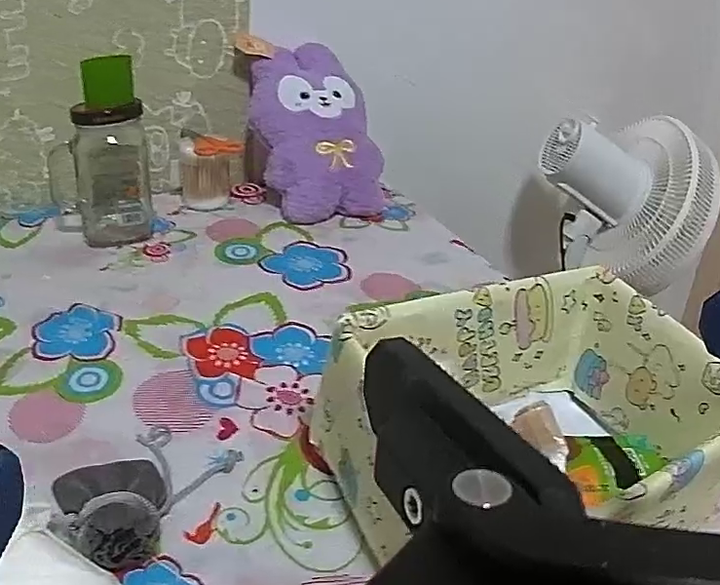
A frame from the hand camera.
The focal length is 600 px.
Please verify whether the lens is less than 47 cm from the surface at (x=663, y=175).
no
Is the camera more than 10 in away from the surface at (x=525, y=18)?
yes
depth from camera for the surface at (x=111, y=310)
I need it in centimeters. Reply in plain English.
The z-distance from the camera to the surface at (x=111, y=310) is 47 cm.
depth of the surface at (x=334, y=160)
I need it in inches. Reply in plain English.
The surface at (x=334, y=160) is at a depth of 25 in.
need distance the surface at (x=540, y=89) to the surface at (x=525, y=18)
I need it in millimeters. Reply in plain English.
The surface at (x=525, y=18) lies at a distance from the surface at (x=540, y=89) of about 118 mm.
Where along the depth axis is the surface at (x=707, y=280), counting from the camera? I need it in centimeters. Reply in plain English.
From the lens, the surface at (x=707, y=280) is about 124 cm away.
